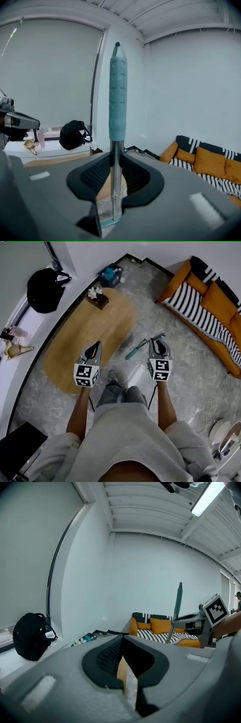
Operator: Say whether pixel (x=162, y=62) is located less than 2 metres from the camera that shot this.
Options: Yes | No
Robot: Yes
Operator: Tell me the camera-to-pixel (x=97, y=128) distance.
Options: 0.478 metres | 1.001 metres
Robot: 1.001 metres
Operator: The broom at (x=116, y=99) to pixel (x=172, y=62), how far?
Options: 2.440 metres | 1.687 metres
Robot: 1.687 metres
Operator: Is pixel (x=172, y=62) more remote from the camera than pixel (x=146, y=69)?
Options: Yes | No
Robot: No
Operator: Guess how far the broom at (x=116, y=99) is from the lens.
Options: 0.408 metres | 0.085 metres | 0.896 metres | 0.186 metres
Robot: 0.085 metres
